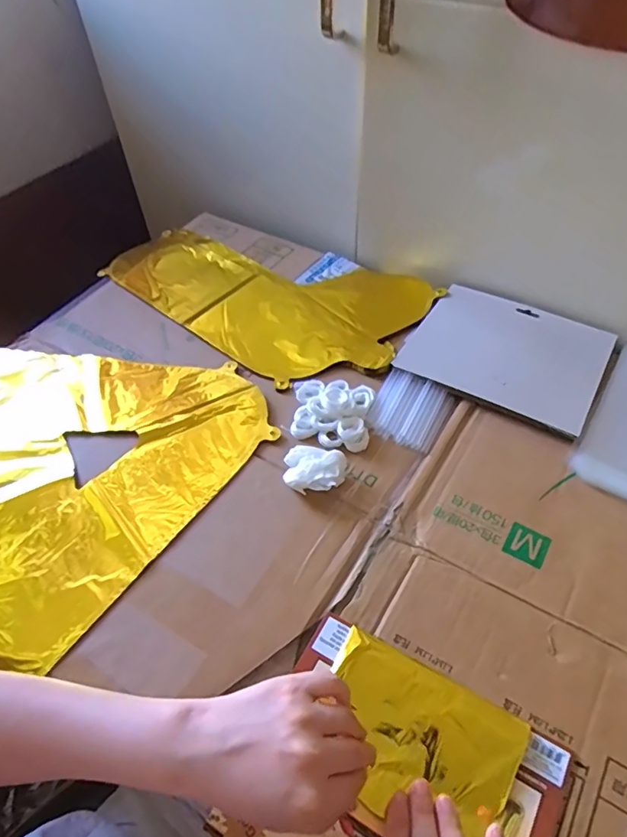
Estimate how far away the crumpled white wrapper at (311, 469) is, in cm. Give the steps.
Endpoints: (284, 472), (347, 472)
True span: about 5.7 cm
Span in the image = 347 - 284 = 63 px
Focal length: about 510 px
Distance from the camera = focal length * true span / span in the image = 510 * 5.7 / 63 = 46.1 cm
